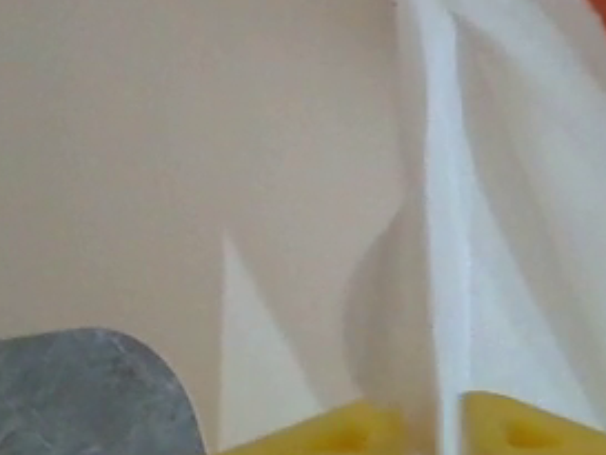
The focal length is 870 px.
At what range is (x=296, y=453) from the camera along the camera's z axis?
79mm

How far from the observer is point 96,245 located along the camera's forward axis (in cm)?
9.7

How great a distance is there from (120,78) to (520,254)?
0.265 ft

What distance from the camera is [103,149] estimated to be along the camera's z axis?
0.101m

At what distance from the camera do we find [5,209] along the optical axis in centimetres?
8.9

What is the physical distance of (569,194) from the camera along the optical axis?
0.149 metres

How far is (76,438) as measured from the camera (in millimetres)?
226

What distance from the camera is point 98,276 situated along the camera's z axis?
97mm

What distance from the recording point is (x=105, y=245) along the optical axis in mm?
99

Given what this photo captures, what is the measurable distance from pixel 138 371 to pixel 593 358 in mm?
110

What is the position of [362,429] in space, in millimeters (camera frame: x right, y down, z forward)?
(6, 18, 82)

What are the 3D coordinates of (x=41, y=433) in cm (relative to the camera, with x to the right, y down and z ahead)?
(-6.2, 4.9, 23.0)

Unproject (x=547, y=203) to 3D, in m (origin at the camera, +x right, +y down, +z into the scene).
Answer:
(0.043, -0.004, 0.151)

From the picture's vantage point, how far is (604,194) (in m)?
0.148

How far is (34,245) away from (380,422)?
0.038 metres
